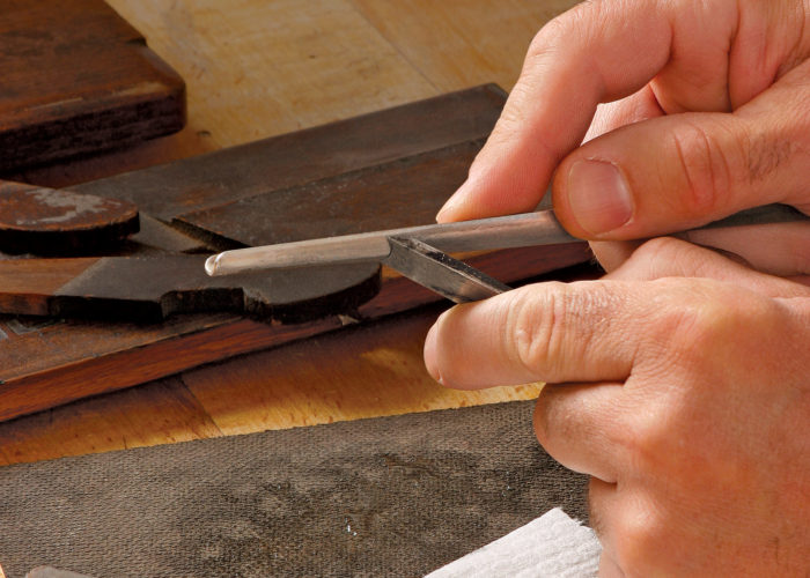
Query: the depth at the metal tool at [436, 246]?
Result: About 34.6 centimeters.
